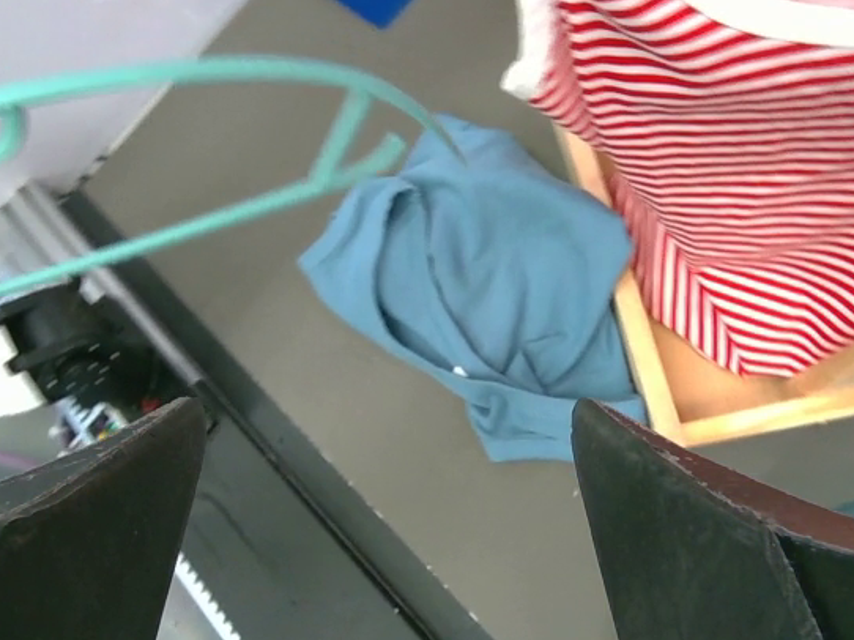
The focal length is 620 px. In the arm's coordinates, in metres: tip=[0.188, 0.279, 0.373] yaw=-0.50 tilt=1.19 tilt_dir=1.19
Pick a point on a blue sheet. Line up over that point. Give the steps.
Blue sheet: pixel (476, 270)
Where the gripper would land: (520, 487)
Gap right in the picture ≈ -0.022 m
Gap up in the picture ≈ 0.170 m
Picture right, in the arm's axes = (cos(yaw), sin(yaw)) = (cos(-0.50), sin(-0.50)) = (0.878, -0.479)
Picture up, in the arm's axes = (-sin(yaw), cos(yaw)) = (0.479, 0.878)
Move = gap right × picture right + gap up × picture up = -0.022 × (0.878, -0.479) + 0.170 × (0.479, 0.878) = (0.062, 0.160) m
Target = tip + move = (0.188, 0.279) + (0.062, 0.160) = (0.250, 0.439) m
Distance to move = √(0.062² + 0.160²) = 0.172 m
Lined up already (within 0.02 m)? 0.172 ≥ 0.02, so no
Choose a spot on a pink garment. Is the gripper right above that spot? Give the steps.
Pink garment: pixel (757, 148)
Where the gripper would land: (520, 487)
Gap right in the picture ≈ 0.138 m
Gap up in the picture ≈ 0.143 m
Picture right, in the arm's axes = (cos(yaw), sin(yaw)) = (cos(-0.50), sin(-0.50)) = (0.878, -0.479)
Picture up, in the arm's axes = (-sin(yaw), cos(yaw)) = (0.479, 0.878)
Move = gap right × picture right + gap up × picture up = 0.138 × (0.878, -0.479) + 0.143 × (0.479, 0.878) = (0.190, 0.059) m
Target = tip + move = (0.188, 0.279) + (0.190, 0.059) = (0.378, 0.338) m
Distance to move = √(0.190² + 0.059²) = 0.199 m
Lined up (within 0.02 m)? 0.199 ≥ 0.02, so no
